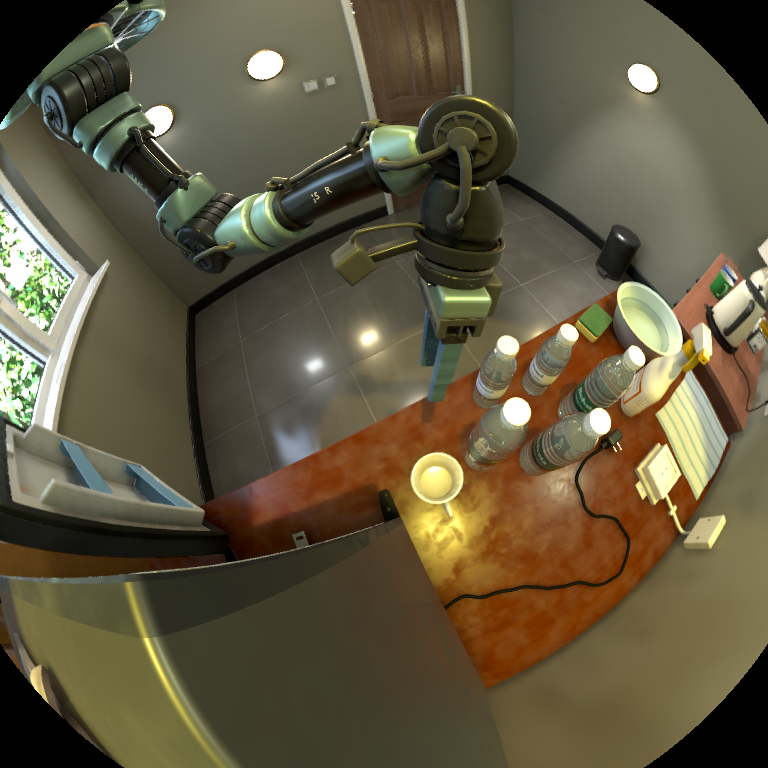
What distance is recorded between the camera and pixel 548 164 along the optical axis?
158.3cm

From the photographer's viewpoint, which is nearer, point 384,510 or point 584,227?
point 384,510

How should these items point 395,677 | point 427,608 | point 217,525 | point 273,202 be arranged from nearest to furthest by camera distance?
point 395,677
point 273,202
point 427,608
point 217,525

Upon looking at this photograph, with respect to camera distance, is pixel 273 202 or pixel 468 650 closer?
pixel 273 202

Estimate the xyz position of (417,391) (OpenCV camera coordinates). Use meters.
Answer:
(0.166, 0.037, 1.379)

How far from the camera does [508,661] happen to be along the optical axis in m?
0.296

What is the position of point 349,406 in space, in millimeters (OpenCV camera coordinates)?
(-174, 114, 1402)

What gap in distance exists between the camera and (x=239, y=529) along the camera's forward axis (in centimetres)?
48.4

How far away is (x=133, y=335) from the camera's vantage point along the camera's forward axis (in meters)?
1.124

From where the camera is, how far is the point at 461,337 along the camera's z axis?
0.221 m

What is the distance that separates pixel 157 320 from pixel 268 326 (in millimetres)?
816

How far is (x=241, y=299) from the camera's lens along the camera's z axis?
1.928m

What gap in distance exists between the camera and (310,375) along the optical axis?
1.519m

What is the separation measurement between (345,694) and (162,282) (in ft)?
8.065

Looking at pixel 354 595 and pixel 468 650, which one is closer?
pixel 354 595

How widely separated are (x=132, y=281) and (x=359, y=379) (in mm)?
1651

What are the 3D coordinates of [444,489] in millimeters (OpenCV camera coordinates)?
(107, 187, 463)

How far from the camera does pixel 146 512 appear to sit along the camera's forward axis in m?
0.301

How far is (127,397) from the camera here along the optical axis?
950 millimetres

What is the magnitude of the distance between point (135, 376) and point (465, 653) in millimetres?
1695

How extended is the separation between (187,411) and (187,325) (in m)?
0.805

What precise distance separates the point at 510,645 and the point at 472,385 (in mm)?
531

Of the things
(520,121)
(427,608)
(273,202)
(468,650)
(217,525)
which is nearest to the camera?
(273,202)
